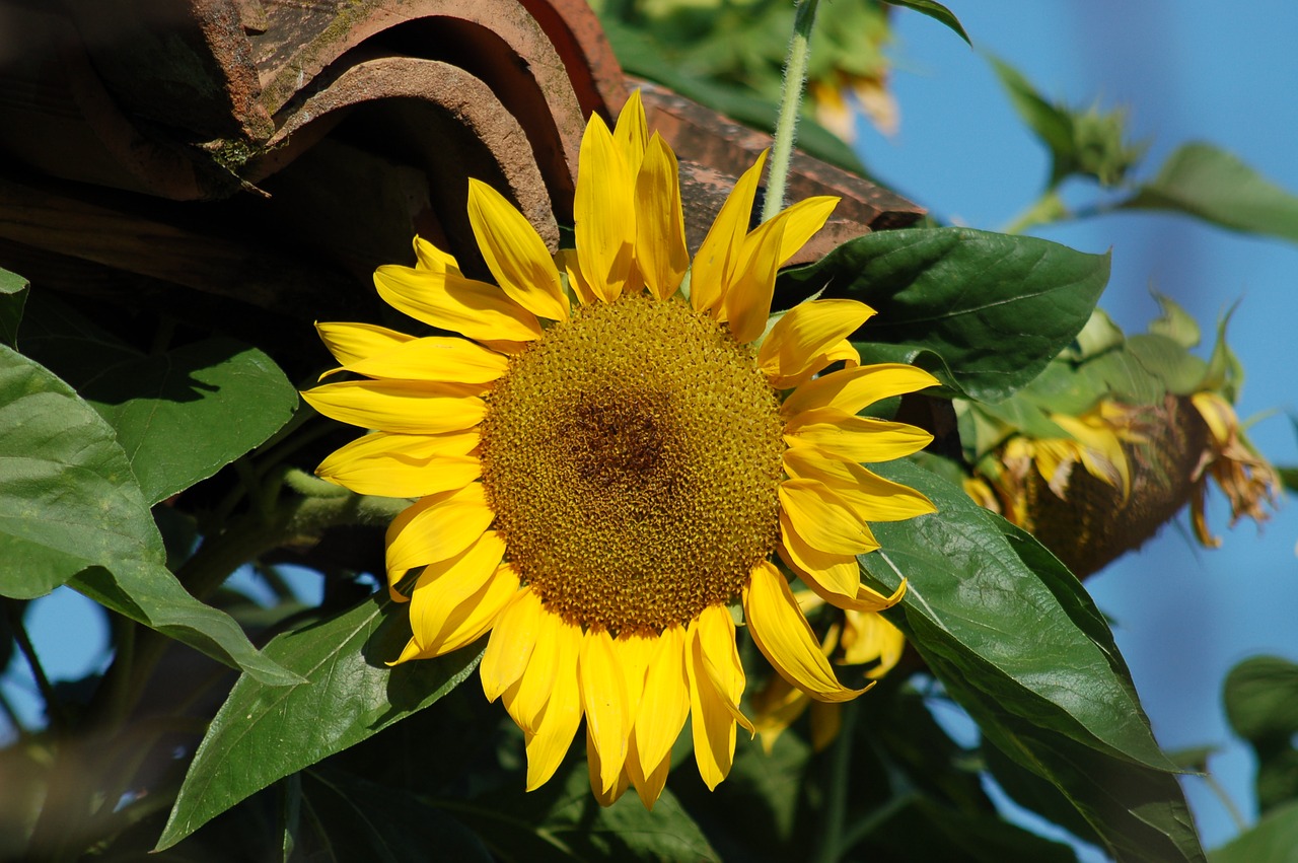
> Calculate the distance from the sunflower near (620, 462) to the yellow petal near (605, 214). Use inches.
3.1
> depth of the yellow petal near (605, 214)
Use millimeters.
601
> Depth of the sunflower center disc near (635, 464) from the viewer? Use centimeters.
60.5
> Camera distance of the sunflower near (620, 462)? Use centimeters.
60.5
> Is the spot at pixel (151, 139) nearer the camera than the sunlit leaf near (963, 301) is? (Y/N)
Y
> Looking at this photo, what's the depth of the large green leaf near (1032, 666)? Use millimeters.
597
